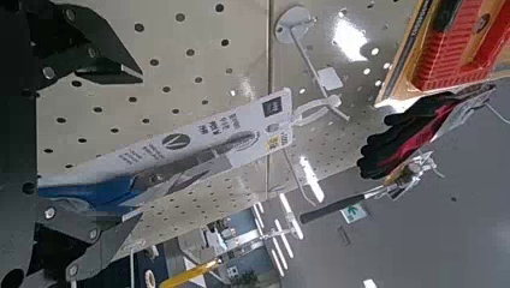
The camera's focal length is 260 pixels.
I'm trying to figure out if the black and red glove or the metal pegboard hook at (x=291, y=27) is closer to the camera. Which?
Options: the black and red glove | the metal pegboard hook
the metal pegboard hook
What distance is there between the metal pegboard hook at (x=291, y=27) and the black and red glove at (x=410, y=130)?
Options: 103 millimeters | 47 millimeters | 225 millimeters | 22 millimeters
225 millimeters
